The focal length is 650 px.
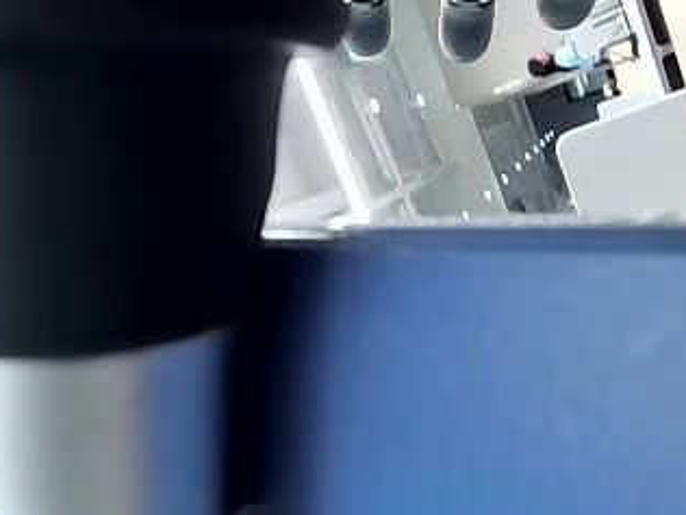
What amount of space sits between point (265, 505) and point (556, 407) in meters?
0.03

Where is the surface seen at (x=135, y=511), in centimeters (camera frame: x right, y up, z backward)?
(-1.8, -2.2, -5.9)

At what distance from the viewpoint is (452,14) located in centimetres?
17.0

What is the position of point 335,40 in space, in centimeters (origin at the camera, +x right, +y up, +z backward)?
(-0.1, 2.3, -6.8)

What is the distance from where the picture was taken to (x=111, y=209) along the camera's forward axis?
0.170 ft

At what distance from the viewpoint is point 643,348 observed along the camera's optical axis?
0.05 meters

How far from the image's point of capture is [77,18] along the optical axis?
0.05 meters

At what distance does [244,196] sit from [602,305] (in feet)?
0.10

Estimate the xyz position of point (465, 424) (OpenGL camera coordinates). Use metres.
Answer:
(0.011, -0.015, -0.060)

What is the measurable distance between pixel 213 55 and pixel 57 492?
1.53 inches

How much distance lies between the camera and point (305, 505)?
0.222 ft

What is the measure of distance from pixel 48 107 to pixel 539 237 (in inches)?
1.53

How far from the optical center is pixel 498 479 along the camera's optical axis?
0.06 metres

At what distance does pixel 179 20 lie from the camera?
1.94 inches

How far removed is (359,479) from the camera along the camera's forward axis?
2.63 inches

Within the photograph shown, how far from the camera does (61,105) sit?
4.8 cm
